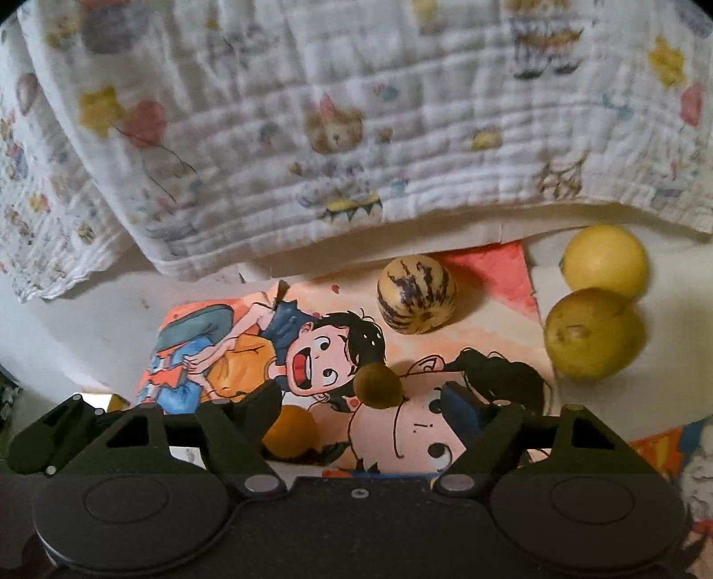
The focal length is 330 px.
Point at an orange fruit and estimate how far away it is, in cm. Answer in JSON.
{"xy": [290, 437], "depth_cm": 18.2}
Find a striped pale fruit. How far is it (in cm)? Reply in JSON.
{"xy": [417, 296], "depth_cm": 19.7}
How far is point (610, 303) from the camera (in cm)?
13.4
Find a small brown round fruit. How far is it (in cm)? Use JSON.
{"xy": [379, 385], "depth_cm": 19.1}
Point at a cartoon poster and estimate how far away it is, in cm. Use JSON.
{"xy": [481, 352], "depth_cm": 20.2}
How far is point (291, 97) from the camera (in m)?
0.142
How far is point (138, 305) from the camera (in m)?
0.356
